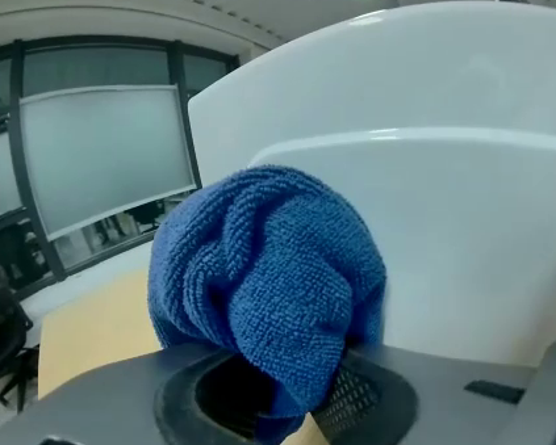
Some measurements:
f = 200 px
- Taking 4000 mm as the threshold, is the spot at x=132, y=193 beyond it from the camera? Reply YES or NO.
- NO
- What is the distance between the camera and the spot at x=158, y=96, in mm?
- 1894 mm
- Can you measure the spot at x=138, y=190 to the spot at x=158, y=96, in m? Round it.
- 1.11 m
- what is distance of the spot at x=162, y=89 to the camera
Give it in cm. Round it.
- 191 cm
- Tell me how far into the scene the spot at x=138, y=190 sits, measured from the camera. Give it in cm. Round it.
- 190 cm
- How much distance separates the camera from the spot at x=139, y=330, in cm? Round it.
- 27 cm
